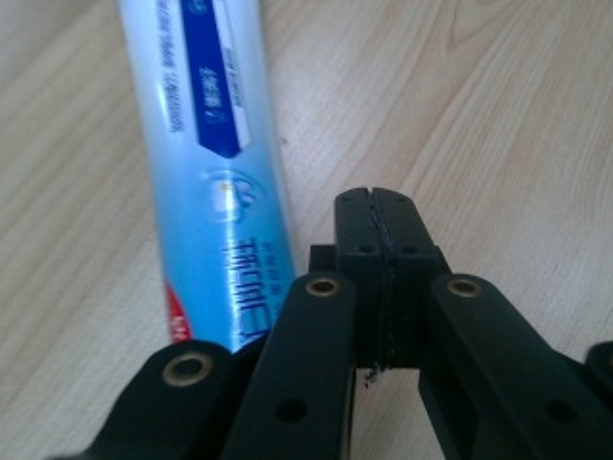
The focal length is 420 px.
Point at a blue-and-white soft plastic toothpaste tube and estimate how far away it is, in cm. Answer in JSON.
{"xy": [194, 43], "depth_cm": 12.9}
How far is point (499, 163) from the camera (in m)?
0.157
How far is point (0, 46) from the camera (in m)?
0.152
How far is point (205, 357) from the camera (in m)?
0.062
